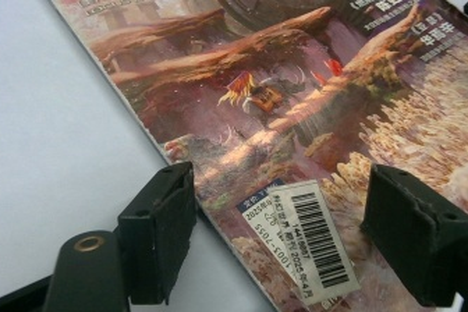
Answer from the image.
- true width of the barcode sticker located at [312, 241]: 0.7 inches
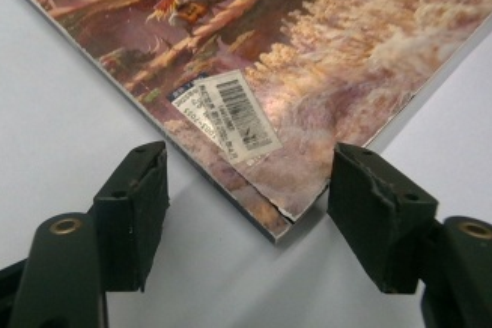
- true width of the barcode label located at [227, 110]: 0.7 inches
